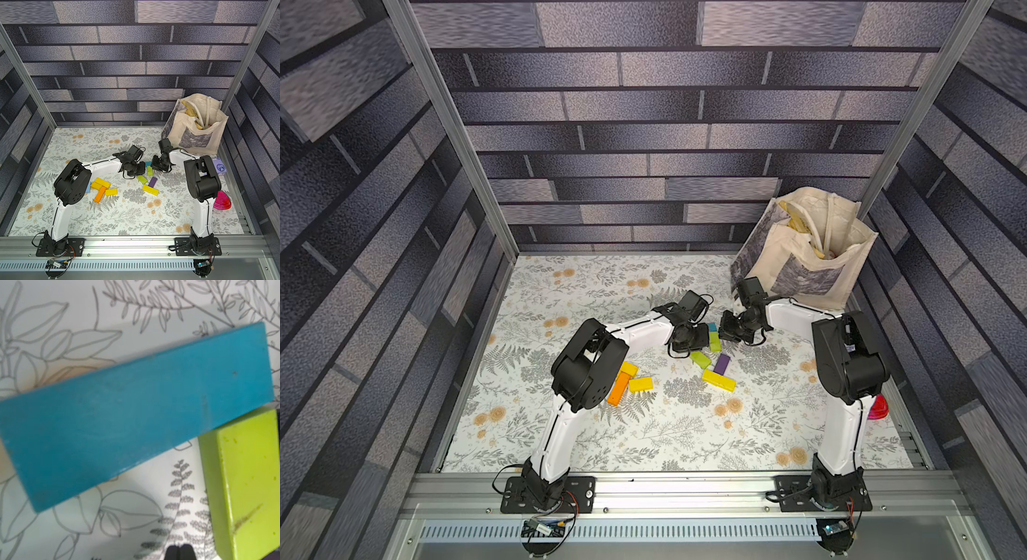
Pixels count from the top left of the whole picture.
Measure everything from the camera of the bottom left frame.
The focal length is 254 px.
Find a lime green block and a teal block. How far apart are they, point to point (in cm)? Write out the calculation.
Lime green block: pixel (243, 486), depth ≈ 9.8 cm
Teal block: pixel (132, 415), depth ≈ 7.4 cm
Offset across the image ≈ 4.6 cm
Depth offset = 9.8 − 7.4 = 2.4 cm
Straight-line distance = √(offset across the image² + depth offset²) = √(4.6² + 2.4²) = 5.2 cm
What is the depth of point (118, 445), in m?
0.073
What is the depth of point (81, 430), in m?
0.068
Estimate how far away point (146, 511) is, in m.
0.097
